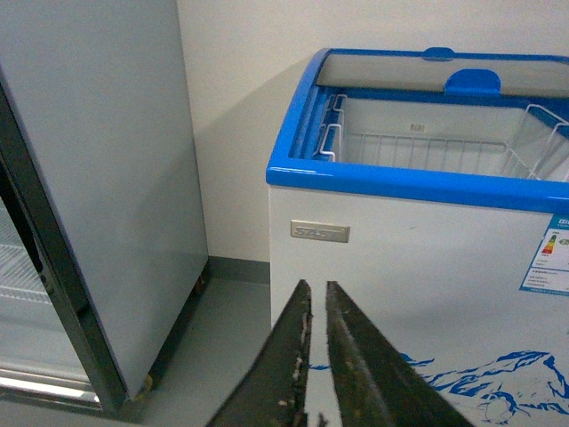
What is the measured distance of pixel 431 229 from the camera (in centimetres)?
39.9

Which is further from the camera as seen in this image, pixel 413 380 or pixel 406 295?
pixel 406 295

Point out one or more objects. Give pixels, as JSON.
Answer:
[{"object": "taller grey-white cabinet", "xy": [98, 178]}]

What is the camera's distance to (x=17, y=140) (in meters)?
0.47

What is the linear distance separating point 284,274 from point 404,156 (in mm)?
584

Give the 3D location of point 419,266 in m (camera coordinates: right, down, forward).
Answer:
(0.163, 0.058, 0.429)

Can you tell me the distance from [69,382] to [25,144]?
60.0 centimetres

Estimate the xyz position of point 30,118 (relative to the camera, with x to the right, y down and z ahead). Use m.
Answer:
(-0.351, -0.138, 0.486)

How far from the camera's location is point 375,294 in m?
0.47

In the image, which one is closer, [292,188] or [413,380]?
[413,380]

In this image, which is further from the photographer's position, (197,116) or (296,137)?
(197,116)

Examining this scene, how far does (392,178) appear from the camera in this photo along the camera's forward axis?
1.233 feet

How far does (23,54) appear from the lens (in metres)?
0.47

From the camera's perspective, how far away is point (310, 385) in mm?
63

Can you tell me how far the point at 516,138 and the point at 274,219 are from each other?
2.237 ft

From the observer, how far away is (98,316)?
27.09 inches

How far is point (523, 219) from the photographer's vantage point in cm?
37.3

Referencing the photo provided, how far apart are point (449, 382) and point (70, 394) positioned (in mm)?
800
